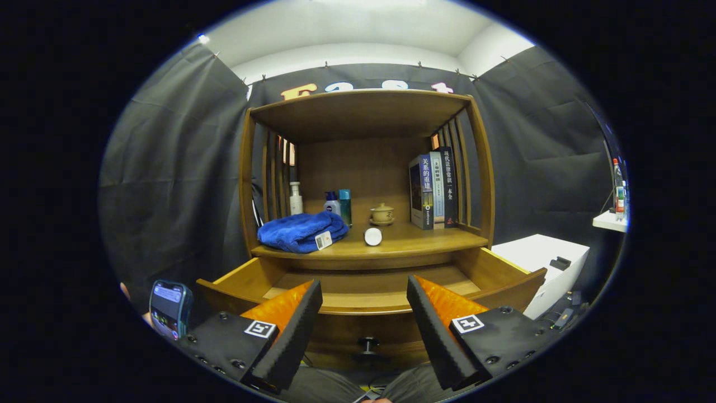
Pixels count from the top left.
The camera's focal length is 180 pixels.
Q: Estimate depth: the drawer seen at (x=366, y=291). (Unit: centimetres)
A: 38.7 centimetres
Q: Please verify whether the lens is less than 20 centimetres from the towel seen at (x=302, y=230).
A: nope
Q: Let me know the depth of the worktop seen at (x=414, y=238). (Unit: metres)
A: 0.451 metres
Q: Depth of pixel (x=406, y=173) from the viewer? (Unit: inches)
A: 28.6 inches
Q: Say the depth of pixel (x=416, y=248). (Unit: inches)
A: 14.7 inches
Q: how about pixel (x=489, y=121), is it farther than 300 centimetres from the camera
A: nope
